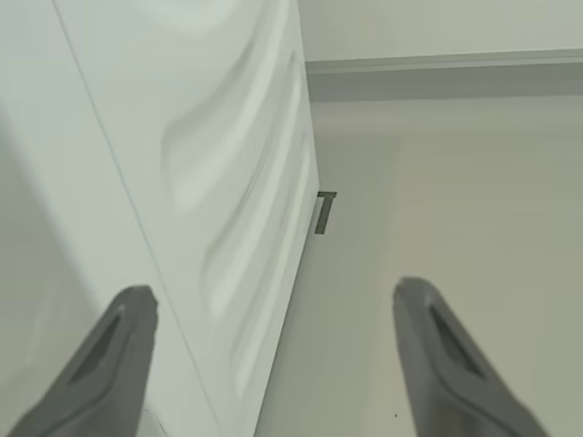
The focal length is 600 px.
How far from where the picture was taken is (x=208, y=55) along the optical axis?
37.7 centimetres

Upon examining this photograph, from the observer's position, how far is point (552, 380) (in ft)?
1.742

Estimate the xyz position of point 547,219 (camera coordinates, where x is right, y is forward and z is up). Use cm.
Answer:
(29.0, 67.7, -0.1)

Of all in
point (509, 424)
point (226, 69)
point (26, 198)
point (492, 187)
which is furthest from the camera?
point (492, 187)

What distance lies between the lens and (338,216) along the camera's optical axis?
724 millimetres

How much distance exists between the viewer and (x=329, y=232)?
2.308 feet

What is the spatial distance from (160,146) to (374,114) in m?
0.596

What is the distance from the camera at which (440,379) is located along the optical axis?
8.4cm

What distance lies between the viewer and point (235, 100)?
0.433 m

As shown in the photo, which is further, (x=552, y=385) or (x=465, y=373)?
(x=552, y=385)

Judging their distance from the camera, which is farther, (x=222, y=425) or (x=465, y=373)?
(x=222, y=425)

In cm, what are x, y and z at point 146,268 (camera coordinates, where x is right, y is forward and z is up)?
(-7.6, 31.1, -2.7)

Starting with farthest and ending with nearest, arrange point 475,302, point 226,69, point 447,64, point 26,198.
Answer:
point 447,64 > point 475,302 > point 226,69 > point 26,198

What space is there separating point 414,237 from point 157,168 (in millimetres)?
424

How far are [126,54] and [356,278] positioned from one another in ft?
1.373

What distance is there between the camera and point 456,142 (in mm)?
800

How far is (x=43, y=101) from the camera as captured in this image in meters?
0.226

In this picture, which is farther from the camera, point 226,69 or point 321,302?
point 321,302

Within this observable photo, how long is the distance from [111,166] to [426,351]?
216mm

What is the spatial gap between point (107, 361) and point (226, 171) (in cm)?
33.6

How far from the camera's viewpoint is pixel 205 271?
0.394 metres

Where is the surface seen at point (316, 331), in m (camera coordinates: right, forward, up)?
(0.026, 0.599, -0.115)

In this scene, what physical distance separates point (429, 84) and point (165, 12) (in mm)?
665
